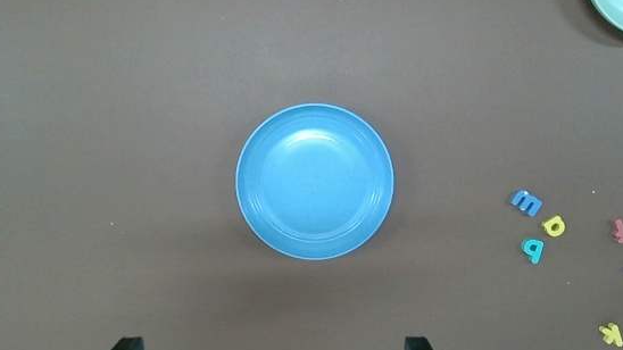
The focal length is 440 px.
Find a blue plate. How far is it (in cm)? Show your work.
Location: (314, 167)
Opposite edges: (235, 181), (392, 181)
Size in pixels = 392 - 235 = 157 px
Real size ≈ 19.6 cm
Depth = focal length * real size / size in pixels = 440 * 19.6 / 157 = 54.9 cm
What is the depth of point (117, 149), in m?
0.57
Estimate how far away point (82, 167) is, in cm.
57.0
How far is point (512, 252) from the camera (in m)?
0.59
